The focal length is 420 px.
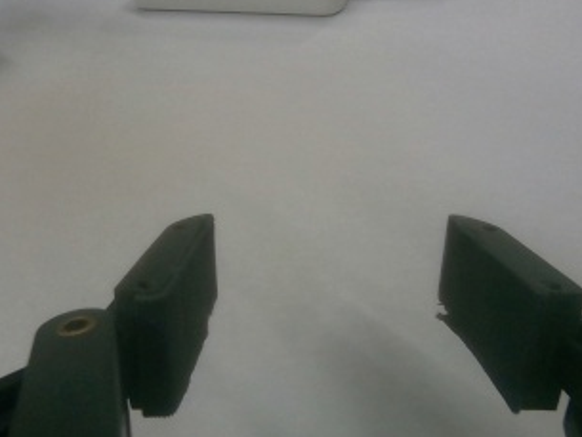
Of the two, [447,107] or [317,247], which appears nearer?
[317,247]

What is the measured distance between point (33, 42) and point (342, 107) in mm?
236

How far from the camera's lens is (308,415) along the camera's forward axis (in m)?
0.128

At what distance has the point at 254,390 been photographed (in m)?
0.134

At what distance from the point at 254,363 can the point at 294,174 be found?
0.087 metres

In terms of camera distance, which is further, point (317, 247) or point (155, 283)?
point (317, 247)

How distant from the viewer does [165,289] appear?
6.9 centimetres

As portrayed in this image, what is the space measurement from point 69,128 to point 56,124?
0.036 feet

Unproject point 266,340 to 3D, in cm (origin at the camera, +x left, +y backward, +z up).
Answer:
(0.8, -14.4, -4.2)

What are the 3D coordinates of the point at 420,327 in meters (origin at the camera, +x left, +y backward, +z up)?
(-0.044, -0.141, -0.037)

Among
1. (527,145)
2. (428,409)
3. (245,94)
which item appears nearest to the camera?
(428,409)

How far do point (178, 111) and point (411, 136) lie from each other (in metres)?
0.124

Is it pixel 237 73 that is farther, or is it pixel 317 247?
pixel 237 73

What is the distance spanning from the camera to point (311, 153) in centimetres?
19.8

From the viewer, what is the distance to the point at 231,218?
17.9cm

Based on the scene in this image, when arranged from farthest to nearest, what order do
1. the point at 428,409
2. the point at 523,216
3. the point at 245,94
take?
the point at 245,94 → the point at 523,216 → the point at 428,409

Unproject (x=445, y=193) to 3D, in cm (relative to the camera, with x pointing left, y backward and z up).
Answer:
(-6.6, -17.5, 1.1)

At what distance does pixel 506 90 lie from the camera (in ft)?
0.698

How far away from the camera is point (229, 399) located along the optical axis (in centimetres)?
13.3

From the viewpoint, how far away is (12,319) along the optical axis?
0.525 ft

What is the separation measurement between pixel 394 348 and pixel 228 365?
0.056 m

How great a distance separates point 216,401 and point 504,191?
0.139m

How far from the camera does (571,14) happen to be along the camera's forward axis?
25.0 centimetres
